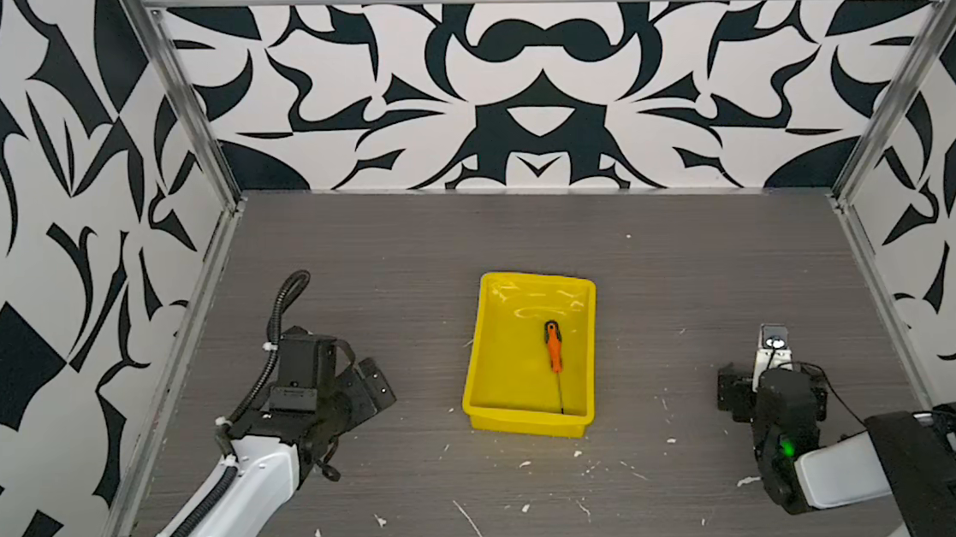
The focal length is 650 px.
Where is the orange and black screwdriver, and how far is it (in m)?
(552, 333), 1.009 m
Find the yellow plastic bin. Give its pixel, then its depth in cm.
(510, 387), 98.9 cm
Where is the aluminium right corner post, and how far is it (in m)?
(935, 33), 0.996 m
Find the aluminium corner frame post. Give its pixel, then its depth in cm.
(186, 102), 109.4 cm
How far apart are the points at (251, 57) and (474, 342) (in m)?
0.594
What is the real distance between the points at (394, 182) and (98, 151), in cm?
50.5
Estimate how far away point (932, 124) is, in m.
1.041
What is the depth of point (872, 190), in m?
1.238
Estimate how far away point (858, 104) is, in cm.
114.0
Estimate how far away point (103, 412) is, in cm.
90.2
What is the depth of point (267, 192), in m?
1.270
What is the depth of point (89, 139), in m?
0.876
